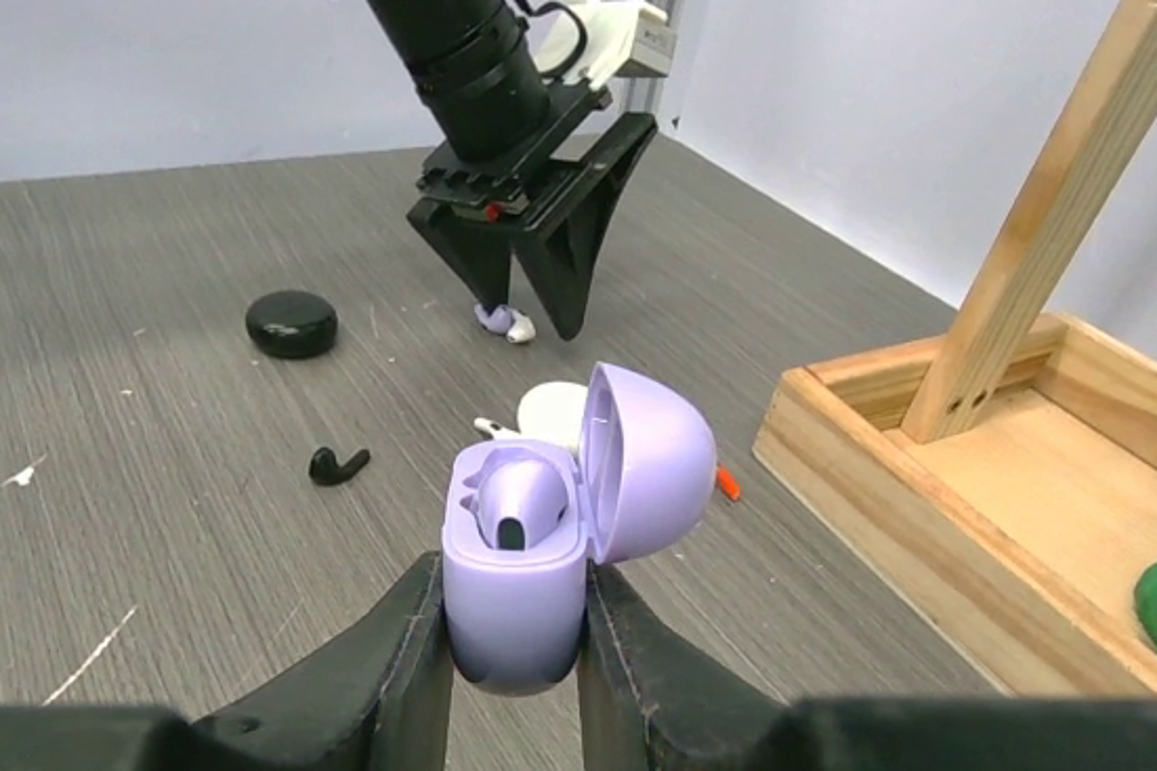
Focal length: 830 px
Does the black disc stay within the width that fits between gripper fingers opened to 3 cm? Reply YES or NO. Answer: NO
To place the black disc at the lilac charging case near 530,511, would a person move it down or up in the picture? Answer: down
How far should the lilac charging case near 530,511 move left/right, up/down and forward/back, in the camera's frame, to reach where the black earbud near 324,473 is? Answer: 9.2 cm to the left, 0.5 cm up and 25.9 cm forward
For the lilac charging case near 530,511, the stationary target, which direction must the black disc be moved horizontally in the image? Answer: right
In this wrist-camera image, is the lilac charging case near 530,511 farther from the camera than the black disc or closer to it? Answer: closer
